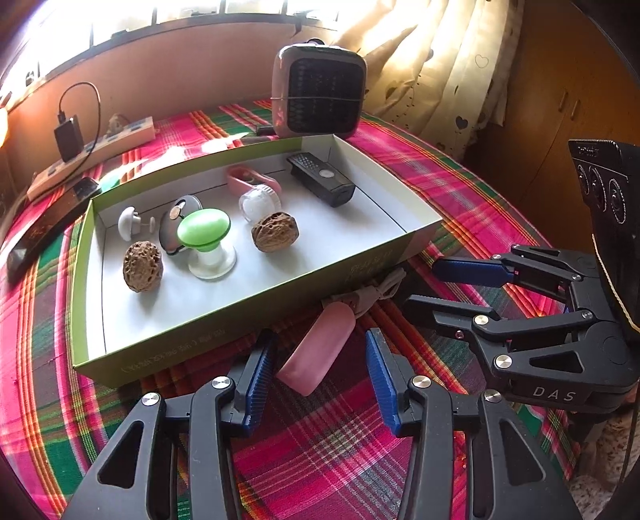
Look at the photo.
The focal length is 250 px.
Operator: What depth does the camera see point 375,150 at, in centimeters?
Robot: About 30.7 cm from the camera.
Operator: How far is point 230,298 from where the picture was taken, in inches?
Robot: Close to 5.4 in.
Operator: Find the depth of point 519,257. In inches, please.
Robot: Roughly 5.0 in.
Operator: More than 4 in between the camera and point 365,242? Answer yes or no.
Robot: Yes.
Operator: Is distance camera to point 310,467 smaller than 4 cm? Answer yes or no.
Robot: No.
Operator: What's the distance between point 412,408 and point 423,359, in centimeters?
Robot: Estimated: 7.3 cm.
